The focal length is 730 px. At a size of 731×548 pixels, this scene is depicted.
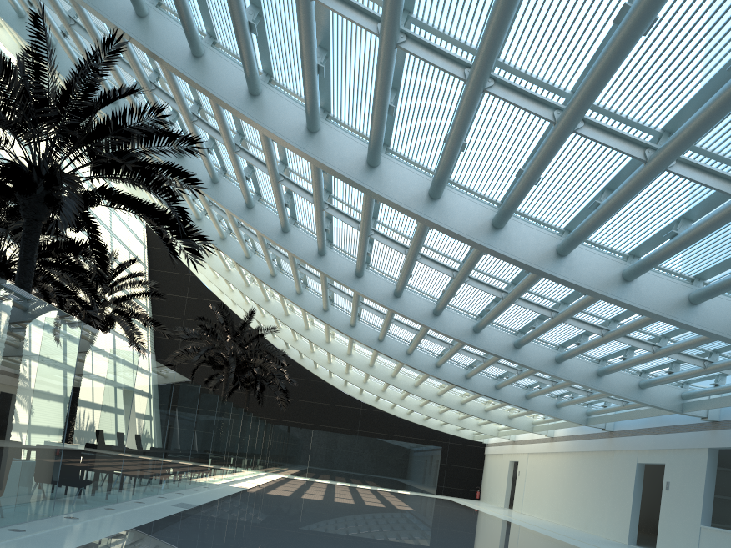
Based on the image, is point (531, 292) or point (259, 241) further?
point (259, 241)

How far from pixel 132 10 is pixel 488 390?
48.7 ft

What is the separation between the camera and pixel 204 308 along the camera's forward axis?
1622 inches

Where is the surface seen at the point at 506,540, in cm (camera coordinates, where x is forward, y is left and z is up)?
(1582, -324, -598)

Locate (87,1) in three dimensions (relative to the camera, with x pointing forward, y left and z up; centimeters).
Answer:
(1090, 386, 370)

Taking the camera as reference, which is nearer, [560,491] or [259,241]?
[259,241]

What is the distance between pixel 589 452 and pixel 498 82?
61.4 feet

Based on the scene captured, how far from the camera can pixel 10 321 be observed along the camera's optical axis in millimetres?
7708

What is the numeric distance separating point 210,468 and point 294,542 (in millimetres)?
11124

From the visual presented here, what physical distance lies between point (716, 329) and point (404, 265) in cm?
567

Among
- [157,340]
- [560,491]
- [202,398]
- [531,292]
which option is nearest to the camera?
[531,292]

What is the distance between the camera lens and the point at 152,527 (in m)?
9.77

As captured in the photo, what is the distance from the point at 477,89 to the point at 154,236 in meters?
37.0

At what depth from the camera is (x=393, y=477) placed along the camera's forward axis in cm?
3798

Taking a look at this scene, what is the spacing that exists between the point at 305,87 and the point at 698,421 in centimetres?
1248

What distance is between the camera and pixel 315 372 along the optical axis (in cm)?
4001

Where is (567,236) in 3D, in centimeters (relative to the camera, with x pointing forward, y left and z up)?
(1039, -277, 49)

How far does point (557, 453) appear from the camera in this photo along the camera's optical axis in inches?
1063

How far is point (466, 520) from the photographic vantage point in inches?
833

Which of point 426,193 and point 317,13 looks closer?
point 317,13

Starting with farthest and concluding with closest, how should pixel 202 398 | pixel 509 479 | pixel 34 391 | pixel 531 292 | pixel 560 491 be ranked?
pixel 509 479, pixel 560 491, pixel 202 398, pixel 531 292, pixel 34 391

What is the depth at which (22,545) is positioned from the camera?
271 inches

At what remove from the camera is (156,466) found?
1435 centimetres
